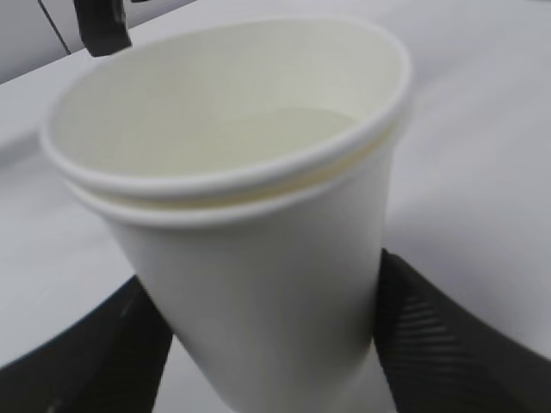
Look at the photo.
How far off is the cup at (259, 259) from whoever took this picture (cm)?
approx. 7.0 centimeters
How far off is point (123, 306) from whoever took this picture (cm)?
approx. 8.9 centimeters
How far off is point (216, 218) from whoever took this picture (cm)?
approx. 6.2 centimeters
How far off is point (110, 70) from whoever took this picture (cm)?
approx. 10.0 centimeters
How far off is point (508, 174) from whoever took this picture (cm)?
approx. 21.2 centimeters
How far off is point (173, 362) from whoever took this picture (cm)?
approx. 18.1 centimeters
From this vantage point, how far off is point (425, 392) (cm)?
approx. 8.5 centimeters
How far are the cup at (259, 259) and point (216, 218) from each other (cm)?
approx. 1.2 centimeters
